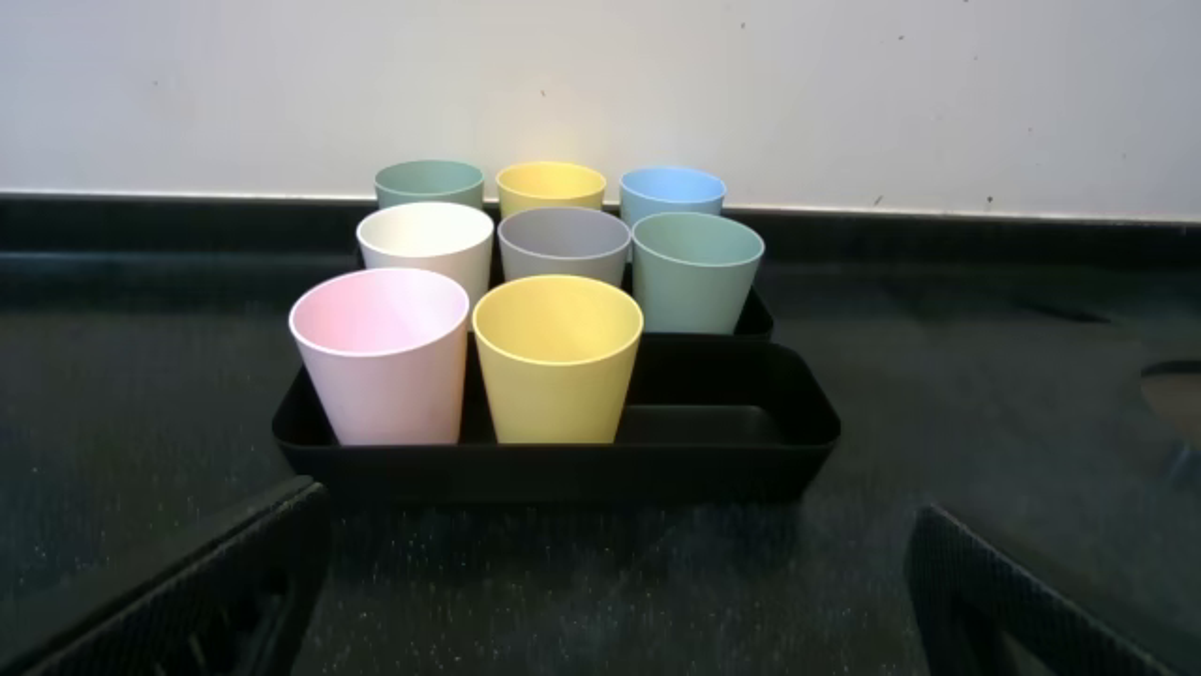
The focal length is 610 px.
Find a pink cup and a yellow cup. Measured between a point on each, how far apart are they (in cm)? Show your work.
Pink cup: pixel (378, 322), depth: about 29.8 cm
Yellow cup: pixel (556, 322), depth: about 30.1 cm
Offset across the image: about 8.7 cm
Depth offset = 30.1 - 29.8 = 0.3 cm
Straight-line distance = sqrt(offset across the image^2 + depth offset^2) = sqrt(8.7^2 + 0.3^2) = 8.7 cm
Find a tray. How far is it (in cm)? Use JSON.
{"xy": [747, 400], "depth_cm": 35.4}
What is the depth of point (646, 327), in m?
0.361
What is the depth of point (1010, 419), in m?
0.367
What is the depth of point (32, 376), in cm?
35.8
